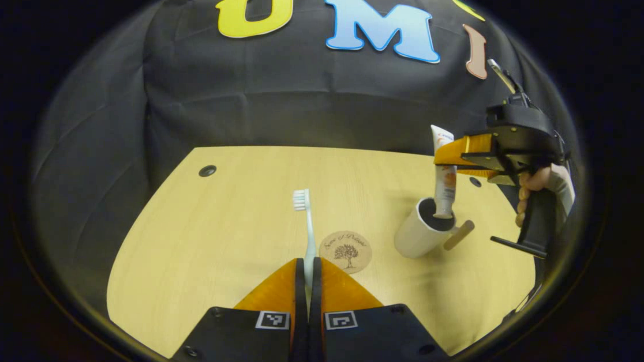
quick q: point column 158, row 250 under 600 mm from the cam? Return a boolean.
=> true
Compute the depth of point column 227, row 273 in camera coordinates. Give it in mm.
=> Looks like 246 mm.
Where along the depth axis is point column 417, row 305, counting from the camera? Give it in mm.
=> That's 218 mm.
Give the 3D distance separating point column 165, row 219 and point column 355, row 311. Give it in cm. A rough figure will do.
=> I get 48 cm.
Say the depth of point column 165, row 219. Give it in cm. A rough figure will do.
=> 33 cm from the camera.
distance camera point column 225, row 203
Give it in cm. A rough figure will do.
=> Point column 225, row 203 sits about 38 cm away.
